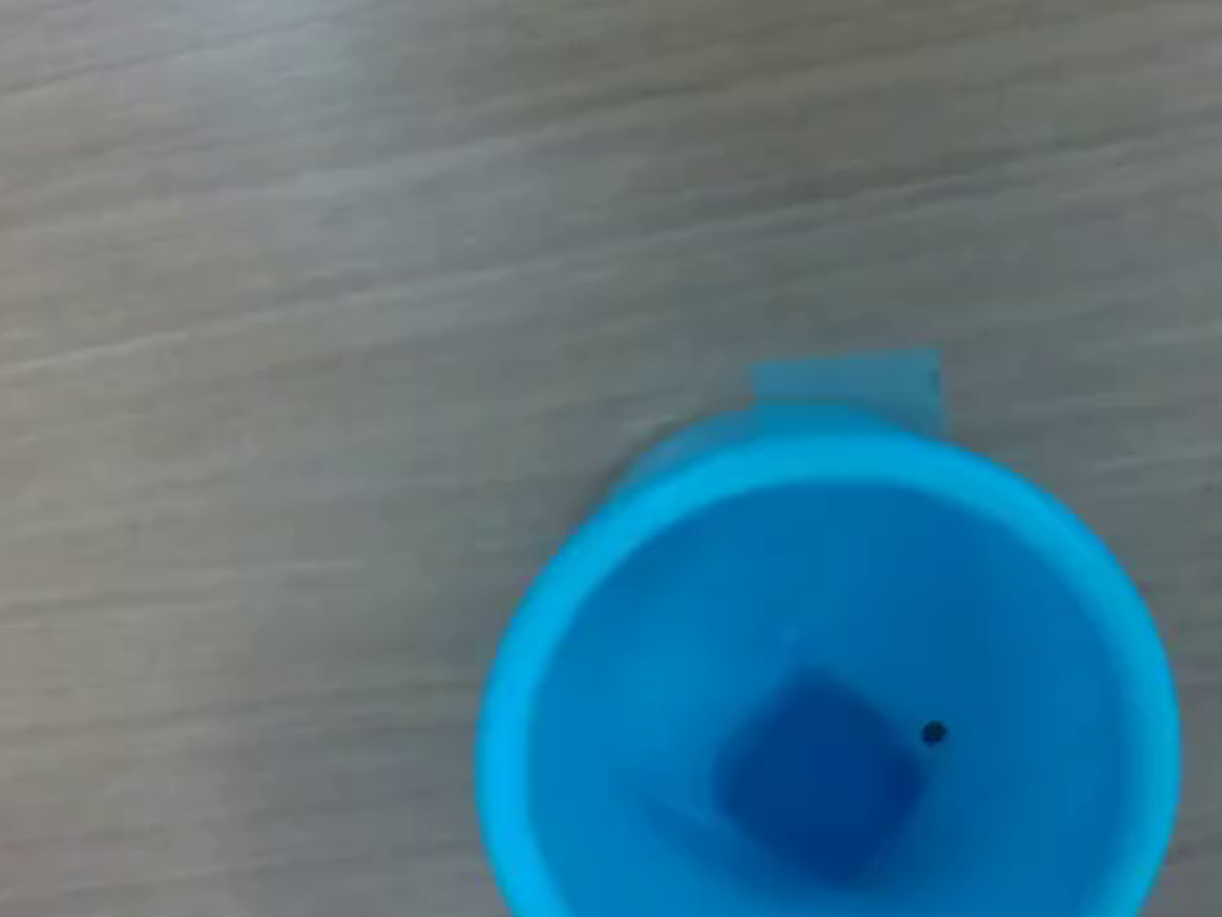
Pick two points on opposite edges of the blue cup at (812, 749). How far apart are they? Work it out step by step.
Physical span ≈ 9.9 cm
Edge pixels: (523, 605), (1135, 911)
Span in pixels = √((1135 − 523)² + (911 − 605)²) = 684 px
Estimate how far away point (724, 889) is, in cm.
28.4
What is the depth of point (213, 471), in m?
0.284
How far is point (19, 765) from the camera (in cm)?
30.0
